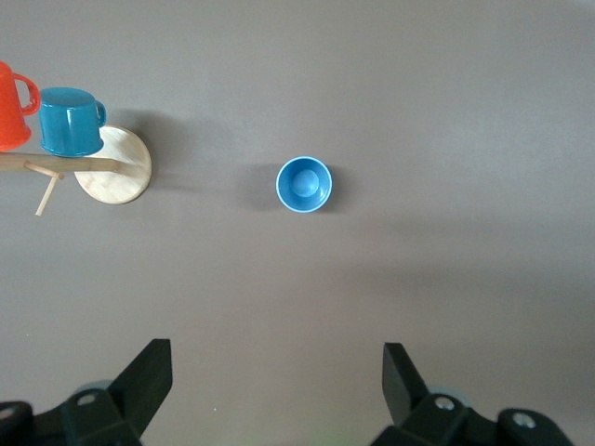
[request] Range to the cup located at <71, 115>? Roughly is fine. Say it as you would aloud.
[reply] seventeen inches
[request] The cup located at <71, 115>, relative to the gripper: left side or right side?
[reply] left
